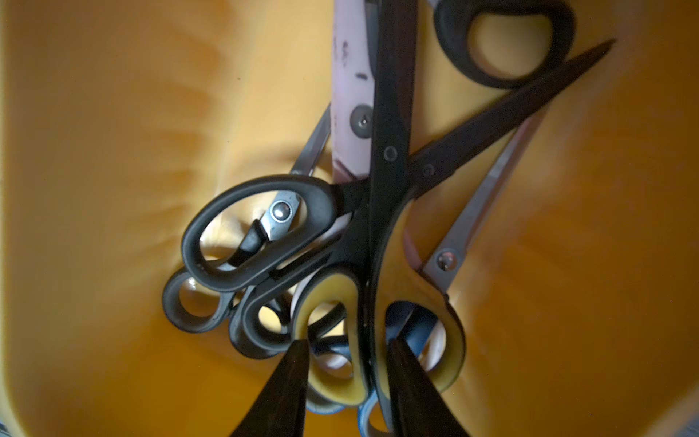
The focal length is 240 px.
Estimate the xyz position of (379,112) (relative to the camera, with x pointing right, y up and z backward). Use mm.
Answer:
(12, 35, -88)

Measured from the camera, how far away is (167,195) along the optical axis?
0.10 m

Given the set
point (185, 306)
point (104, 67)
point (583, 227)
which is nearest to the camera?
point (104, 67)

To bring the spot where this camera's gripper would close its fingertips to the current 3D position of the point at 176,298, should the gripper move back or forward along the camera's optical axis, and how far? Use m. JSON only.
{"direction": "forward", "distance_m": 0.022}

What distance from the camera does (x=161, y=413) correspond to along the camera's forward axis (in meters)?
0.10

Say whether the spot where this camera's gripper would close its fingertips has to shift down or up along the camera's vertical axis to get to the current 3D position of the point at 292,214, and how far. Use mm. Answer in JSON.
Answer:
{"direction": "up", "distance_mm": 51}

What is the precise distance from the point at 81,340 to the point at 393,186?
0.402ft

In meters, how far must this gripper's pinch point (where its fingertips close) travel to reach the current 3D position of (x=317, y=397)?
0.03

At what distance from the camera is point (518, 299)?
3.96 inches

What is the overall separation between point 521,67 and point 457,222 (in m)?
0.06

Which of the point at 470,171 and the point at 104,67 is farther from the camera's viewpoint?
the point at 470,171

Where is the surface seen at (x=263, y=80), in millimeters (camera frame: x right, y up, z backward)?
(-36, 55, -106)

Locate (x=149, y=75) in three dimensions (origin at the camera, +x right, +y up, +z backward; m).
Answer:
(-0.061, 0.041, -0.077)

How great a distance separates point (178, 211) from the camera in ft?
0.36

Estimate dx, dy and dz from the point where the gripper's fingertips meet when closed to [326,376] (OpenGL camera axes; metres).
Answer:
(-0.008, -0.010, -0.005)

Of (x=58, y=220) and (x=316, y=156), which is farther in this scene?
(x=316, y=156)

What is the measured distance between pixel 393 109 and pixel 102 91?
0.284ft

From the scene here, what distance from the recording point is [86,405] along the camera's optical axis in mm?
89

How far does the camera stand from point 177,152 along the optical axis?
0.10 meters

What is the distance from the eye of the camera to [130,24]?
0.220 feet

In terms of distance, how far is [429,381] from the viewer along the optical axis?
0.07 meters

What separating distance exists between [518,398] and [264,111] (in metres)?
0.15

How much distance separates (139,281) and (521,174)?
0.17 meters

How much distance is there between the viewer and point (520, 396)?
88 millimetres

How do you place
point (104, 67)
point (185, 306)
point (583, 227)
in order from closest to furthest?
point (104, 67)
point (583, 227)
point (185, 306)

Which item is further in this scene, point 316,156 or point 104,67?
point 316,156

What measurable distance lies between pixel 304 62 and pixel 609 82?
11.6 cm
